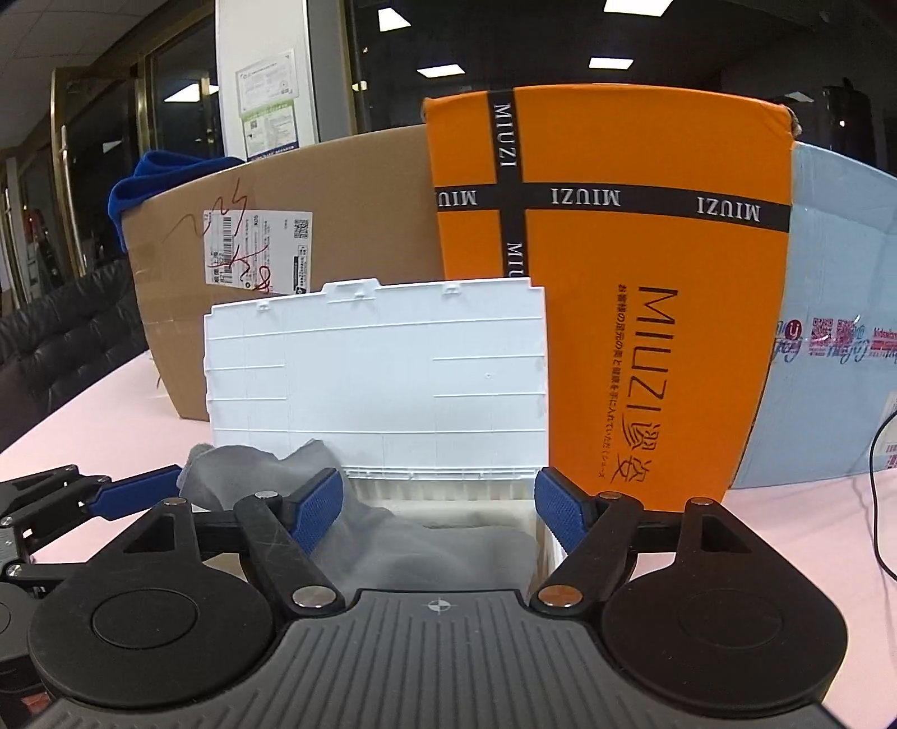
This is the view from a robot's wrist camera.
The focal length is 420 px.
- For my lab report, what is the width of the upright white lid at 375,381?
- approximately 10.8 cm
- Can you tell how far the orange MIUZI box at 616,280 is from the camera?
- approximately 20.5 cm
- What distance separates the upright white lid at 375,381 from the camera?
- approximately 22.4 cm
